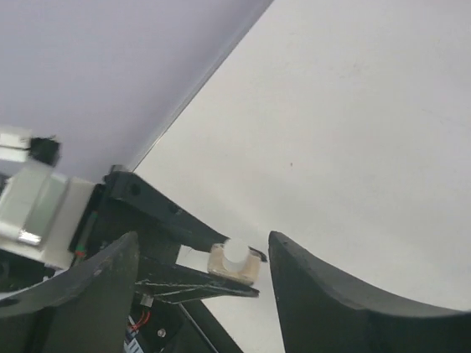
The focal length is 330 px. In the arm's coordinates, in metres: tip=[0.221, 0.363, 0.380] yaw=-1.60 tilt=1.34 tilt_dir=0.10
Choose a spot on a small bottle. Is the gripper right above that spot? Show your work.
Small bottle: at (232, 261)
Spot straight below the gripper: (334, 310)
Error right in the picture ≈ -0.020 m
Error up in the picture ≈ 0.008 m
Picture right, in the arm's axes = (cos(yaw), sin(yaw)) = (cos(-1.60), sin(-1.60)) = (-0.029, -1.000)
Picture up, in the arm's axes = (-sin(yaw), cos(yaw)) = (1.000, -0.029)
Move = error right × picture right + error up × picture up = -0.020 × (-0.029, -1.000) + 0.008 × (1.000, -0.029) = (0.009, 0.020) m
Goal = tip + move = (0.221, 0.363) + (0.009, 0.020) = (0.230, 0.383) m
Length of the move = √(0.009² + 0.020²) = 0.022 m
Lined up (within 0.02 m)? 0.022 ≥ 0.02, so no
